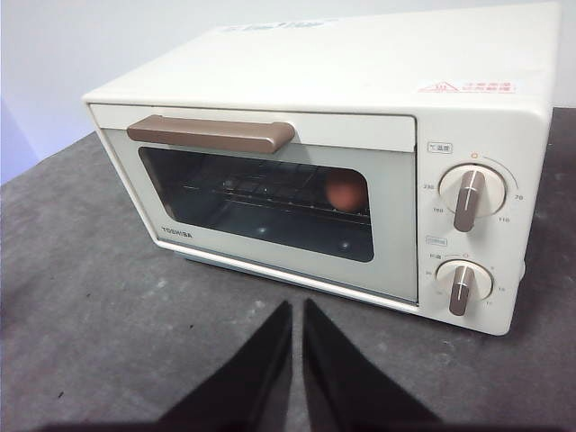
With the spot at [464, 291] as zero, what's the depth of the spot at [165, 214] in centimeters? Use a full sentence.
Relative to the camera, the spot at [165, 214] is deeper than the spot at [464, 291] by 16.2 cm.
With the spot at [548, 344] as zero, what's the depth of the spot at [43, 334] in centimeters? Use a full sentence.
Relative to the camera, the spot at [43, 334] is deeper than the spot at [548, 344] by 10.2 cm.
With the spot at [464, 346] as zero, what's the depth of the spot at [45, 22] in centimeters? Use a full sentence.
Relative to the camera, the spot at [45, 22] is deeper than the spot at [464, 346] by 60.8 cm.
